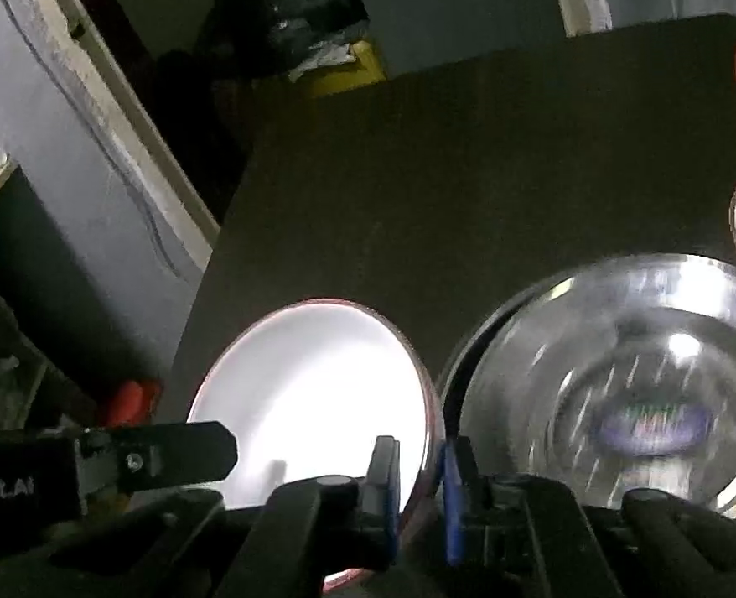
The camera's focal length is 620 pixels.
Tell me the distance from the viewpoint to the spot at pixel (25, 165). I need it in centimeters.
98.2 cm
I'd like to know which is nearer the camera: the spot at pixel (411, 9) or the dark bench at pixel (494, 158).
The dark bench at pixel (494, 158)
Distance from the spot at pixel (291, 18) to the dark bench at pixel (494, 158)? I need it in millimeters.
1412 mm
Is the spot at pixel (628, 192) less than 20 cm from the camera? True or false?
False
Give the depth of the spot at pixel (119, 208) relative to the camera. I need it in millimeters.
1046 mm
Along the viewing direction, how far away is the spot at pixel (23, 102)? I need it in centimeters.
88.7 cm
